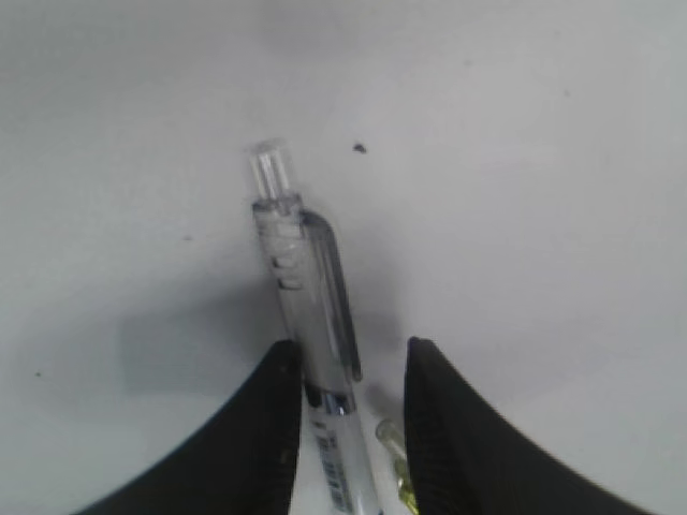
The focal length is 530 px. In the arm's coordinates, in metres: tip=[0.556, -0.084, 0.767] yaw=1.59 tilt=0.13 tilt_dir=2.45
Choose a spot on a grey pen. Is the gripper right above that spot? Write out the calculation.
Grey pen: at (296, 238)
Where the gripper would land: (353, 375)
Gap right in the picture ~ -0.012 m
Gap up in the picture ~ 0.032 m
Picture right, in the arm's axes = (cos(yaw), sin(yaw)) = (cos(1.59), sin(1.59)) = (-0.019, 1.000)
Picture up, in the arm's axes = (-sin(yaw), cos(yaw)) = (-1.000, -0.019)
Move = gap right * picture right + gap up * picture up = -0.012 * (-0.019, 1.000) + 0.032 * (-1.000, -0.019) = (-0.032, -0.013) m
Goal = tip + move = (0.556, -0.084) + (-0.032, -0.013) = (0.524, -0.097) m
Distance to move = sqrt((-0.032)**2 + (-0.013)**2) = 0.035 m
Lined up (within 0.02 m)? 0.035 >= 0.02, so no
